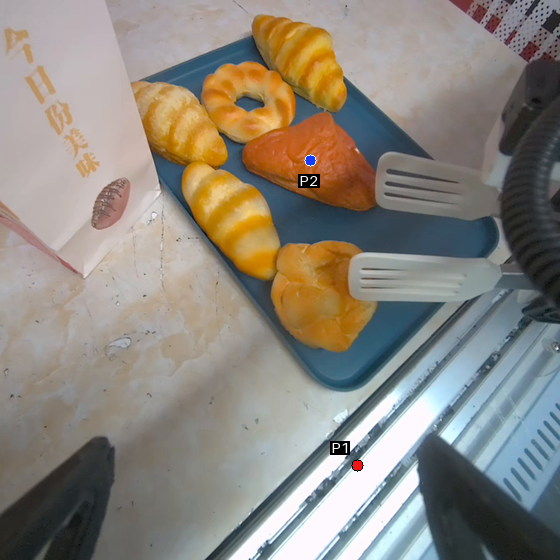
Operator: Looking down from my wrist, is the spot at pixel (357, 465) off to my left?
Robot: no
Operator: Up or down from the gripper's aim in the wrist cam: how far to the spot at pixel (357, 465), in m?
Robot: 0.147 meters down
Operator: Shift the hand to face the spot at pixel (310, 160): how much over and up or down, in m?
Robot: 0.046 meters right / 0.046 meters up
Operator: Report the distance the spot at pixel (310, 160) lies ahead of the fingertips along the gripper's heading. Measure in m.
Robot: 0.250 meters
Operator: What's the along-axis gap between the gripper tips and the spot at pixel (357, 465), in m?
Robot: 0.096 meters
